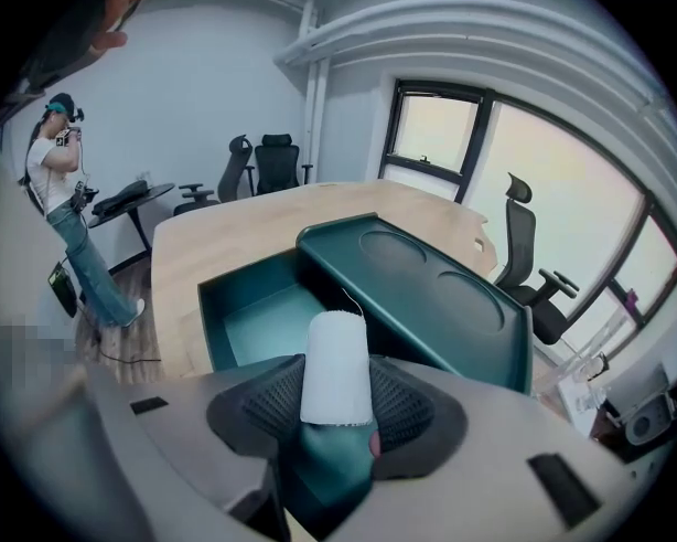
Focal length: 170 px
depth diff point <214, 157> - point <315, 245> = 1.085 m.
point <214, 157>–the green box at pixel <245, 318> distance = 2.006 m.
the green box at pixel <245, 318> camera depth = 0.170 m.
